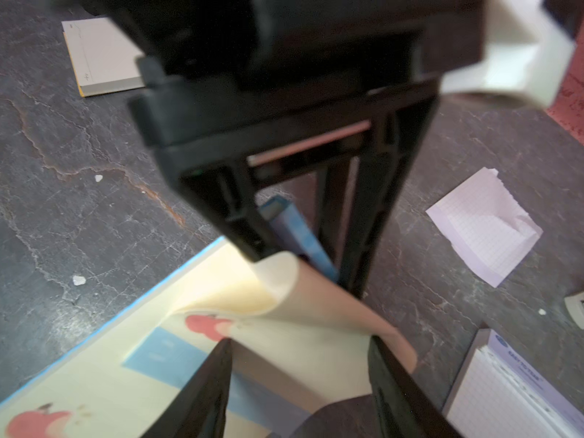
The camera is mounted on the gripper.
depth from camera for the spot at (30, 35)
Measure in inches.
10.0

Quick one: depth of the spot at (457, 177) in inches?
11.1

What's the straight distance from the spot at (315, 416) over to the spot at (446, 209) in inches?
8.6

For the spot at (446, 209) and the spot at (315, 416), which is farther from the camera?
spot at (446, 209)

